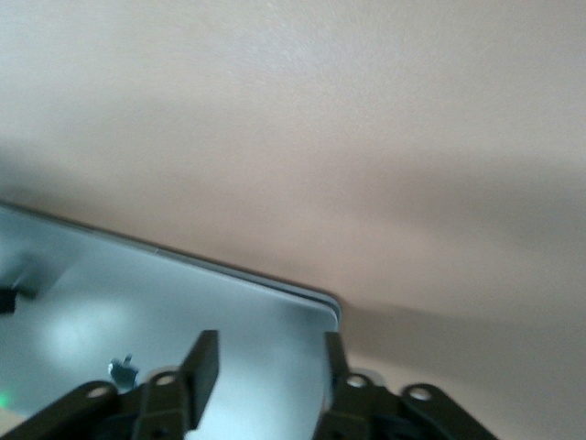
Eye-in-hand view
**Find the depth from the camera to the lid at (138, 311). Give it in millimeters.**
About 250 millimeters.

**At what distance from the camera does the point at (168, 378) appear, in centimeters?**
Estimated at 11.6 centimeters.

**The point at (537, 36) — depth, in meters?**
0.151 meters from the camera.

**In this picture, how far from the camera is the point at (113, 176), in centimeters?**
Maybe 23.4 centimeters.

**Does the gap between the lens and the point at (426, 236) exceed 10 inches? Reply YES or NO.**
NO.

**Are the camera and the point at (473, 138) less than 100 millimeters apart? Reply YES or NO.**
NO.

